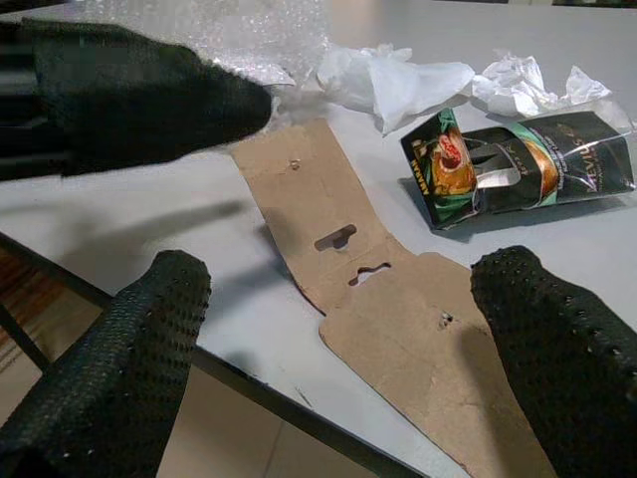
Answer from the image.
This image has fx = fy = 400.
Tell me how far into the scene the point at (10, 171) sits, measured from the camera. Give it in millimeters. The depth is 83 mm.
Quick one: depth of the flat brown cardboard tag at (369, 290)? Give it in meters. 0.147 m.
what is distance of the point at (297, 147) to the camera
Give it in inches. Roughly 6.6 in.
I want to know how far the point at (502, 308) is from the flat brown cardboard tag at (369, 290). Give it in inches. approx 2.4 in
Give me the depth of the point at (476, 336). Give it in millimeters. Looks like 127 mm.
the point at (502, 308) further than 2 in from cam Yes
